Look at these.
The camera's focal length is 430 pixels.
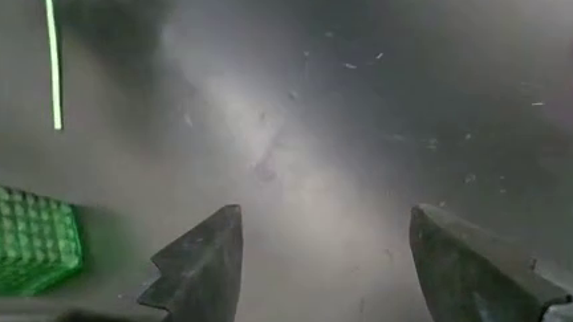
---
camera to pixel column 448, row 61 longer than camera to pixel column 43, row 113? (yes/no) no
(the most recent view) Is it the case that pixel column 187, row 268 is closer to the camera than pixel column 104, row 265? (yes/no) yes
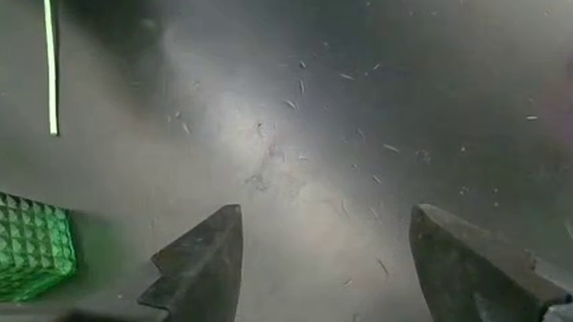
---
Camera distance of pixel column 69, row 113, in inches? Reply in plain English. Maybe 13.7 inches.
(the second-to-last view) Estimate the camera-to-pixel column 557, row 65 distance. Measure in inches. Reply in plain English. That's 9.7 inches.
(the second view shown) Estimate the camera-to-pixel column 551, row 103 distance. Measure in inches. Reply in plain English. I'd say 9.6 inches.
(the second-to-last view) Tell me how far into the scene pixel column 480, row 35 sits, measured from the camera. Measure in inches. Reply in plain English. It's 10.4 inches away.
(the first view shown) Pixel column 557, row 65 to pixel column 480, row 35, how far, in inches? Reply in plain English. I'd say 1.9 inches.
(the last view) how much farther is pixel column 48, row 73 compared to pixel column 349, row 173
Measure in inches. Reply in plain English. Pixel column 48, row 73 sits 4.1 inches further back.
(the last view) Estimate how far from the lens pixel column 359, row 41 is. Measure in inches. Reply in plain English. Close to 11.5 inches.
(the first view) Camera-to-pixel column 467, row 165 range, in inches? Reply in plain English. Looks like 9.7 inches.
